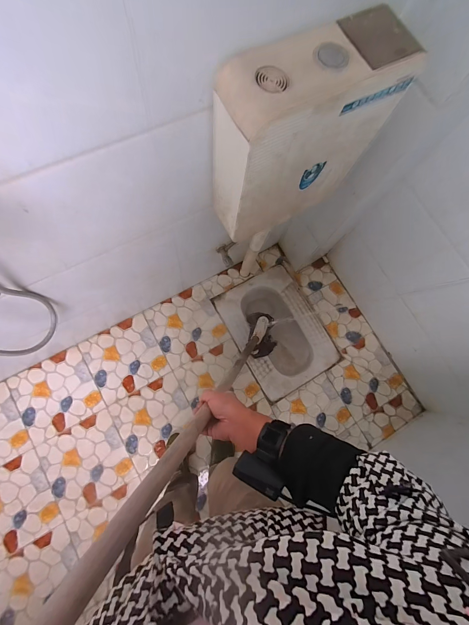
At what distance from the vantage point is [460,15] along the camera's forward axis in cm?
47.3

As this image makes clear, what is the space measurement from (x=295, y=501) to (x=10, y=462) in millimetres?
1206

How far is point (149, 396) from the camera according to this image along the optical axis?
3.982 feet

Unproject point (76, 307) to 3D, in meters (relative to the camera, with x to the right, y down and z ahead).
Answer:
(-0.642, -0.021, 1.165)

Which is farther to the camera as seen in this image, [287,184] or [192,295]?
[192,295]

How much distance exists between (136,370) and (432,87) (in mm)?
1270

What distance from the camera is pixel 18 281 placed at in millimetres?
665

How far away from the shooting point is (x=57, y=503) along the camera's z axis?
3.591 ft

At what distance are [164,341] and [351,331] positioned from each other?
2.908 ft

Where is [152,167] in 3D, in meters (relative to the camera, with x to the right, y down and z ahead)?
(-0.162, -0.285, 0.563)

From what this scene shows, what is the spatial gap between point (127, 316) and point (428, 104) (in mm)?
1250

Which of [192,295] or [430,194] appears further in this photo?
[192,295]

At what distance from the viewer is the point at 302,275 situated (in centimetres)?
144.1

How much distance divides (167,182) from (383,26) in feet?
1.520

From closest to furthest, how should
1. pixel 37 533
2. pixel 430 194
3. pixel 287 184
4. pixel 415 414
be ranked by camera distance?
1. pixel 287 184
2. pixel 430 194
3. pixel 37 533
4. pixel 415 414

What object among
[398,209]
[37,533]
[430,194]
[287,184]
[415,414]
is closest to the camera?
[287,184]

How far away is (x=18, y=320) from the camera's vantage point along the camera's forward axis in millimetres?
994

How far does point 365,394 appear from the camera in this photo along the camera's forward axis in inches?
52.32

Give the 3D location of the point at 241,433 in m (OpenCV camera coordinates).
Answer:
(0.010, 0.187, 0.446)

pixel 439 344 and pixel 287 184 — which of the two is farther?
pixel 439 344

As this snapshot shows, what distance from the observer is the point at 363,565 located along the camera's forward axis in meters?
0.179

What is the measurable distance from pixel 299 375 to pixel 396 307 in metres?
0.501

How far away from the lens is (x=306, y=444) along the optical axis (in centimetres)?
40.3
